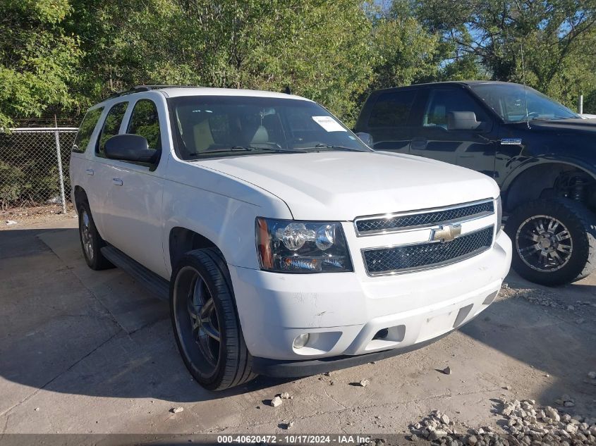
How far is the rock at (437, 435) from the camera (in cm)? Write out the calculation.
Endpoints: (428, 434), (447, 434)
True size ≈ 9.8 cm
Size in pixels = 447 - 428 = 19 px
Focal length ≈ 500 px
Depth = focal length × true size / size in pixels = 500 × 9.8 / 19 = 257.9 cm
